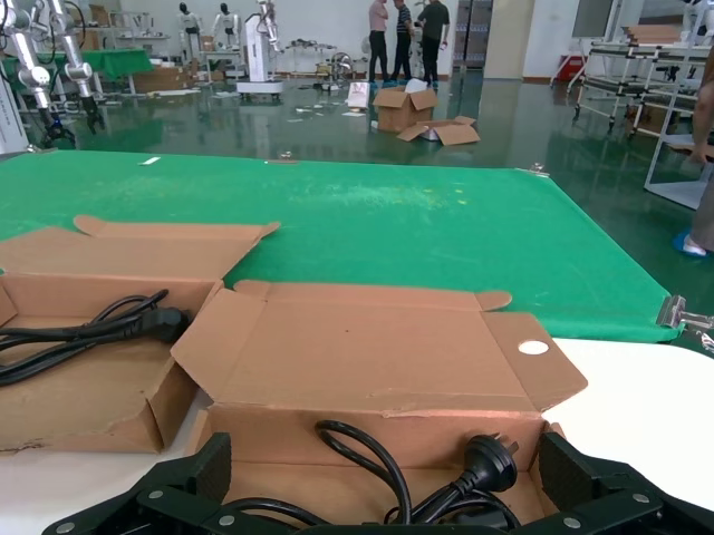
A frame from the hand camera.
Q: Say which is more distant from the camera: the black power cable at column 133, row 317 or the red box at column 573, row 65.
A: The red box.
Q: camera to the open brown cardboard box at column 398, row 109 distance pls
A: 379.2 cm.
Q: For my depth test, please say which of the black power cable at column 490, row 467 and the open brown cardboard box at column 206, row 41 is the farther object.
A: The open brown cardboard box.
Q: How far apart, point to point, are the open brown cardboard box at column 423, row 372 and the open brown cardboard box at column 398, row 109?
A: 375.6 cm.
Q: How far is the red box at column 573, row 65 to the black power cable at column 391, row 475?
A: 732.8 cm.
